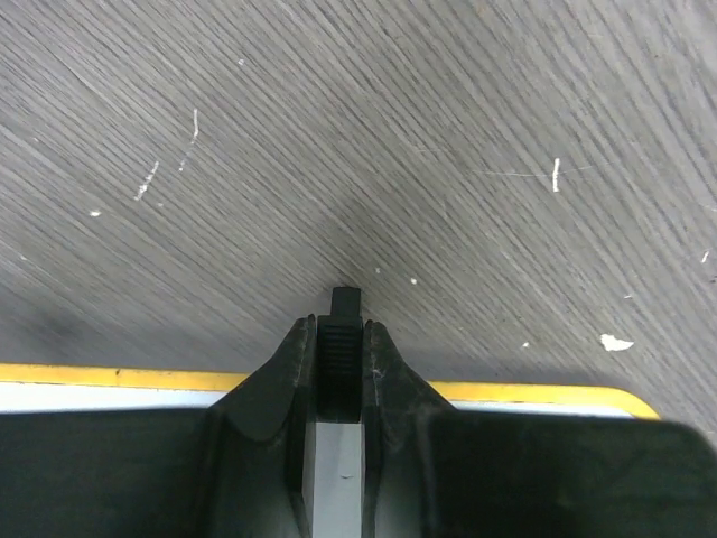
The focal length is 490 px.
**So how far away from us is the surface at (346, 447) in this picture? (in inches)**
6.2in

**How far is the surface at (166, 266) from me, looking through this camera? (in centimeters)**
16.1cm

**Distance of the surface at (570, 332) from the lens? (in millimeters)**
156mm

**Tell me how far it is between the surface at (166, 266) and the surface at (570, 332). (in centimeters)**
13.4cm

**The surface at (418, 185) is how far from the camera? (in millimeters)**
131mm

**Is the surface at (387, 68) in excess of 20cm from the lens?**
no

